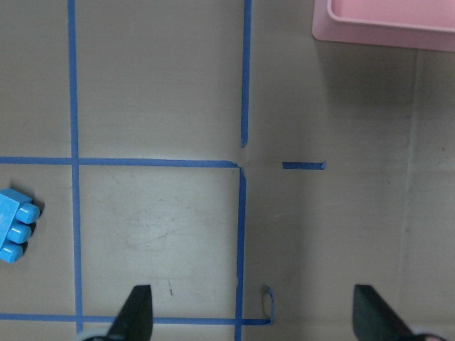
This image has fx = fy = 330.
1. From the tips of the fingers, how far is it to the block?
41.9 cm
